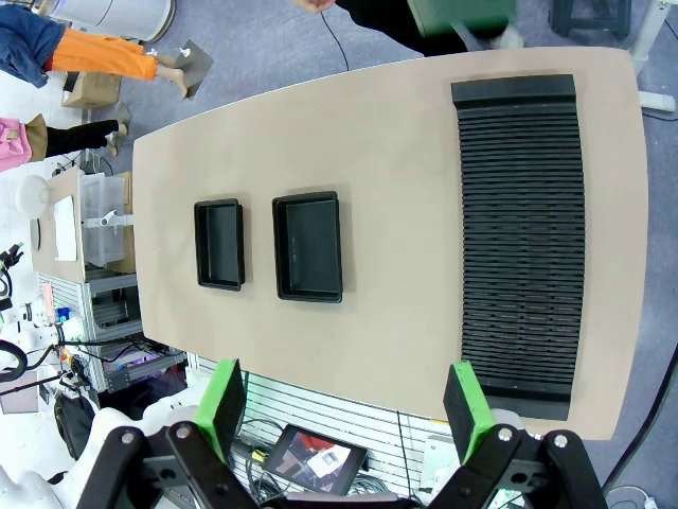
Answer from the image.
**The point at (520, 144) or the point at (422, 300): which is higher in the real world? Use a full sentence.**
The one that's higher is the point at (520, 144).

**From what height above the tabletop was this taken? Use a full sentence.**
The camera is 57.0 cm above the tabletop.

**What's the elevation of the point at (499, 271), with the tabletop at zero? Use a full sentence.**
Relative to the tabletop, the height of the point at (499, 271) is 2.0 cm.

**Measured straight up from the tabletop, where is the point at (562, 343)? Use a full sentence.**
Measured up from the tabletop, the point at (562, 343) is at 2.1 cm.

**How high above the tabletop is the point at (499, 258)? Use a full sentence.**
Measured up from the tabletop, the point at (499, 258) is at 2.0 cm.

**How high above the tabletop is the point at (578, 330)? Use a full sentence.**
The point at (578, 330) is 2.0 cm above the tabletop.

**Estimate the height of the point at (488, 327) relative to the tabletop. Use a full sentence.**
The point at (488, 327) is 2.0 cm above the tabletop.

